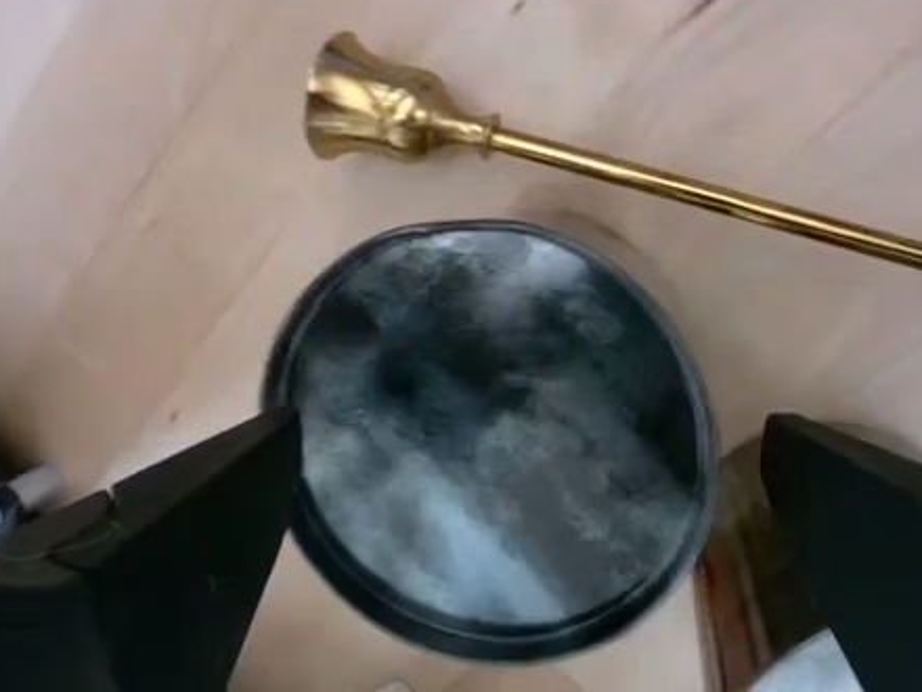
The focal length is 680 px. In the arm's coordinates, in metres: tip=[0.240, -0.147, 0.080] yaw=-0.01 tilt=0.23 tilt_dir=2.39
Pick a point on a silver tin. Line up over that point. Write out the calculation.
Silver tin: at (491, 426)
Where the gripper would land: (532, 421)
Error right in the picture ≈ -0.008 m
Error up in the picture ≈ -0.001 m
Picture right, in the arm's axes = (cos(yaw), sin(yaw)) = (cos(-0.01), sin(-0.01)) = (1.000, -0.010)
Picture up, in the arm's axes = (-sin(yaw), cos(yaw)) = (0.010, 1.000)
Move = error right × picture right + error up × picture up = -0.008 × (1.000, -0.010) + (-0.001) × (0.010, 1.000) = (-0.008, -0.001) m
Target = tip + move = (0.240, -0.147) + (-0.008, -0.001) = (0.232, -0.148) m
Distance to move = √((-0.008)² + (-0.001)²) = 0.008 m
Lined up already (within 0.02 m)? 0.008 < 0.02, so yes
